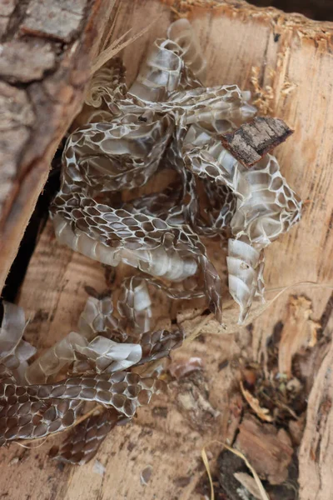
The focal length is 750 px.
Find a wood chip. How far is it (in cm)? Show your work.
Location: (255, 139)
Endpoints: (229, 150), (287, 126)
Span in the image = sqrt((287 - 229)**2 + (150 - 126)**2) = 63 px
Real span ~ 2.6 cm
Distance = focal length * real span / span in the image = 750 * 2.6 / 63 = 31.0 cm
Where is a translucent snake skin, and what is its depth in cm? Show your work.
Location: (179, 147)
Endpoints: (116, 62), (241, 319)
Span in the image = sqrt((241 - 116)**2 + (319 - 62)**2) = 286 px
Real span ~ 11.8 cm
Distance = focal length * real span / span in the image = 750 * 11.8 / 286 = 30.9 cm
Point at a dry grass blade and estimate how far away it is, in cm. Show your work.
Location: (117, 47)
Endpoints: (91, 68), (158, 17)
Span in the image = sqrt((158 - 91)**2 + (68 - 17)**2) = 84 px
Real span ~ 3.1 cm
Distance = focal length * real span / span in the image = 750 * 3.1 / 84 = 27.7 cm
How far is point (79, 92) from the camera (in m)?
0.253
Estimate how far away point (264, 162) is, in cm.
31.0
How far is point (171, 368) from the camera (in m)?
0.323
